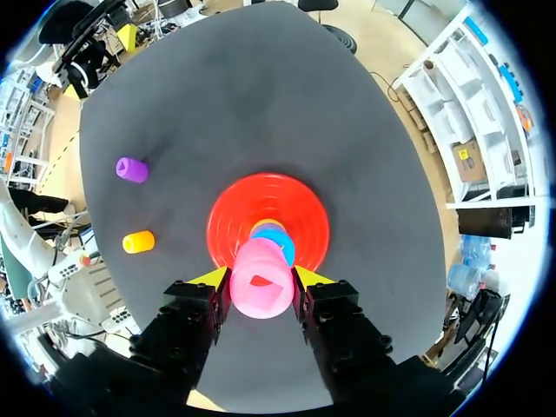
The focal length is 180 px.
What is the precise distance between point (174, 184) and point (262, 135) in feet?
0.515

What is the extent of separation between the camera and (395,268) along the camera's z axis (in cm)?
25.2

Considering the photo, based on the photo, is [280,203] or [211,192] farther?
[211,192]

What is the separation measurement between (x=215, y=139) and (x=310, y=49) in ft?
0.877

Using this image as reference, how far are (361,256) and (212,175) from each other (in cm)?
26.2

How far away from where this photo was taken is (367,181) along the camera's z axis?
0.847 feet

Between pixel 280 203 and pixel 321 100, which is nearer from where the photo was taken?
pixel 280 203

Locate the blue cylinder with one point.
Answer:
(280, 239)

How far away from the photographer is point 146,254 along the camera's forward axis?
25.8 centimetres

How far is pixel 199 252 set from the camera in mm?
258

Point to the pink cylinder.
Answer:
(261, 287)

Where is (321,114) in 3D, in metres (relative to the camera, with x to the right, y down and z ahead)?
(0.085, -0.142, 0.262)

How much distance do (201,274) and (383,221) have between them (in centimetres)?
30.2

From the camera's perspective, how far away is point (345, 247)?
25.6 centimetres

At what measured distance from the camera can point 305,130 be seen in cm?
26.2

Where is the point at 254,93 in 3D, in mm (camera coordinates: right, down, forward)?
(-21, -181, 264)

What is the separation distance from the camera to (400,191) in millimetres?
256

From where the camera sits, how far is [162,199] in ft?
0.856
